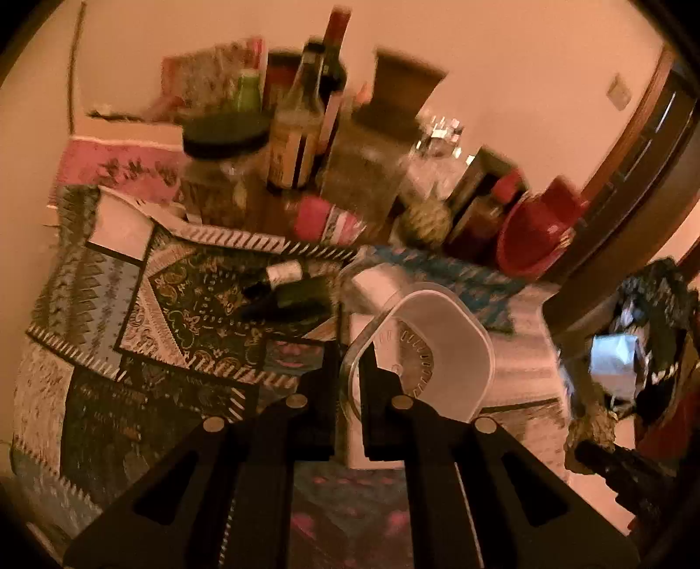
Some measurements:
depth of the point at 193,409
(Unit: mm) The camera is 192 mm from the point at 193,409.
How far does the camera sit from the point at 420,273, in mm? 338 mm or so.
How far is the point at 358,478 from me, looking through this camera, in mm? Its depth is about 186 mm.
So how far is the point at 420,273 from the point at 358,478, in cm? About 25.0 cm.
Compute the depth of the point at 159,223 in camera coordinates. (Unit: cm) I'd estimate 23.0 cm.
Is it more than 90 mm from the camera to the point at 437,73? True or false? True.
